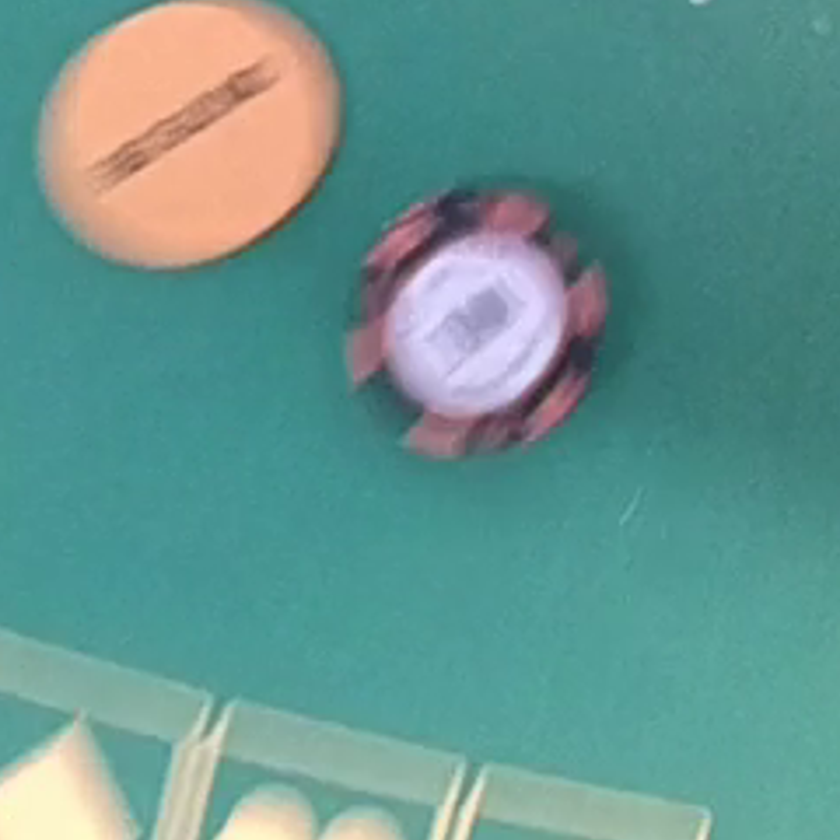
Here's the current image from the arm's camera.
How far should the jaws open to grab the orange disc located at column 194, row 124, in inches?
2.2 inches wide.
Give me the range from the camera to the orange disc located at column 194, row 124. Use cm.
The camera is 20.8 centimeters from the orange disc located at column 194, row 124.
